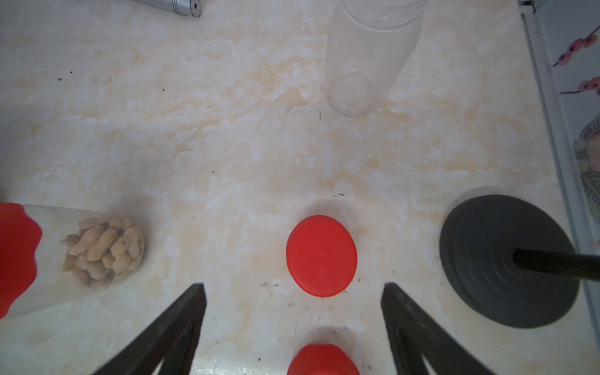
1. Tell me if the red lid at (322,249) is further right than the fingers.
Yes.
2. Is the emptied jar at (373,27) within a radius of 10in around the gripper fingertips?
Yes.
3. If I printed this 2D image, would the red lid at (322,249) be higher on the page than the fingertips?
Yes.
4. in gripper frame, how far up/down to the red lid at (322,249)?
Down 2.2in.
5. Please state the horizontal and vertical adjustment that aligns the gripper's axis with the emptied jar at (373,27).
Right 2.1in; up 4.3in.
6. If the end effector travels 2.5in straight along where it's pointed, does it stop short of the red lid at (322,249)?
Yes.
